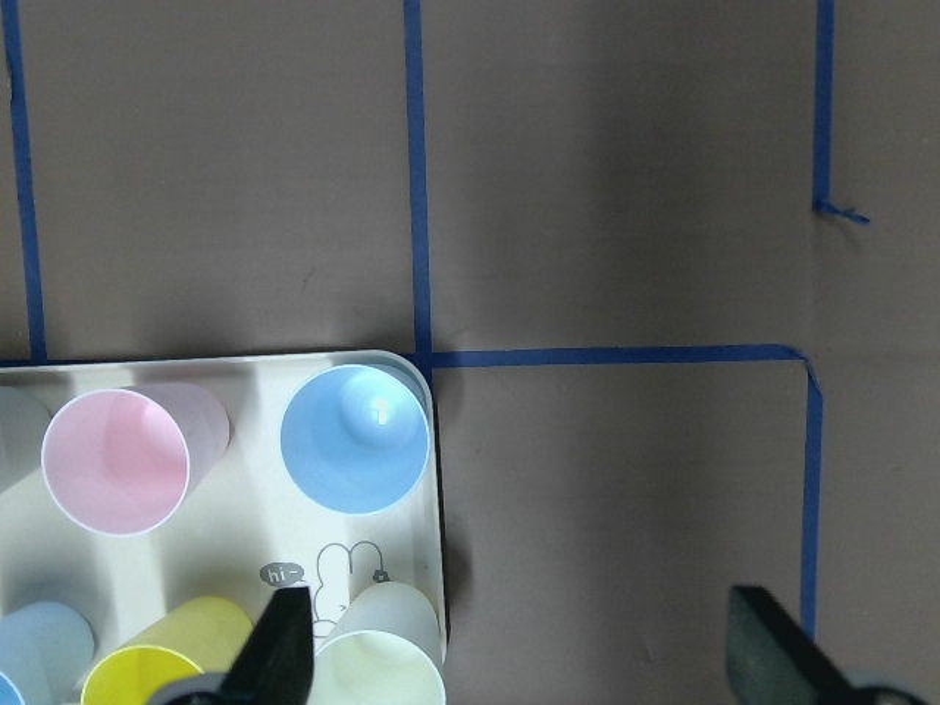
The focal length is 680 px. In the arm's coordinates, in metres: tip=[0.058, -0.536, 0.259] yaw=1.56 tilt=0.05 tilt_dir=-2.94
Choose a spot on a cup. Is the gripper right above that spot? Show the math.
Cup: pixel (125, 451)
Spot straight below the gripper: (501, 420)
Offset right in the picture ≈ -0.220 m
Offset up in the picture ≈ -0.009 m
Picture right, in the arm's axes = (cos(yaw), sin(yaw)) = (cos(1.56), sin(1.56)) = (0.011, 1.000)
Picture up, in the arm's axes = (-sin(yaw), cos(yaw)) = (-1.000, 0.011)
Move = offset right * picture right + offset up * picture up = -0.220 * (0.011, 1.000) + (-0.009) * (-1.000, 0.011) = (0.007, -0.220) m
New position = tip + move = (0.058, -0.536) + (0.007, -0.220) = (0.065, -0.756) m
Distance to move = sqrt(0.007^2 + (-0.220)^2) = 0.220 m
Lined up (within 0.02 m)? 0.220 >= 0.02, so no
